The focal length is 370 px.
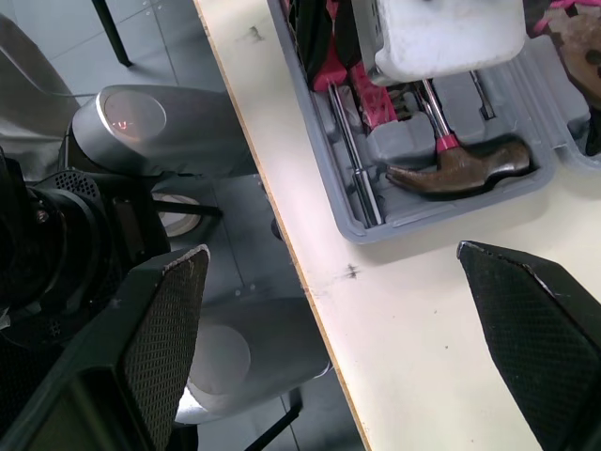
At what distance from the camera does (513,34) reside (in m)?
0.098

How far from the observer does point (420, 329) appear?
0.206 m

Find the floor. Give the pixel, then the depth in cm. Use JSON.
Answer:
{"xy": [159, 48], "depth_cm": 110.2}

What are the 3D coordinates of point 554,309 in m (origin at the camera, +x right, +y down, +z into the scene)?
(0.045, 0.015, 0.065)

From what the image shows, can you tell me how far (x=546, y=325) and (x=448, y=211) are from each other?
5.55 inches

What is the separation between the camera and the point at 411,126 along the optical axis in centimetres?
21.4

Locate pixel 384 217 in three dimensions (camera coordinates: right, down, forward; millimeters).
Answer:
(47, -5, 212)

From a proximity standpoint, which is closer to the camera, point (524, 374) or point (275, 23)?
point (524, 374)

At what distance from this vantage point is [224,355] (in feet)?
1.024

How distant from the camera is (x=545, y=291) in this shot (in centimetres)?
6.8

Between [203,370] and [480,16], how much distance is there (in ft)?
0.954

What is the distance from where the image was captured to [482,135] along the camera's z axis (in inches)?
8.07

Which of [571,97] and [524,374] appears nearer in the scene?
[524,374]

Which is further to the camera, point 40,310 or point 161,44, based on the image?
point 161,44

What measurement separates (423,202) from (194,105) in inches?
10.72

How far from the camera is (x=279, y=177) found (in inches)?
9.40

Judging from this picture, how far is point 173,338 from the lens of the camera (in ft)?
0.244

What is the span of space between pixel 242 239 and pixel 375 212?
75.9 centimetres
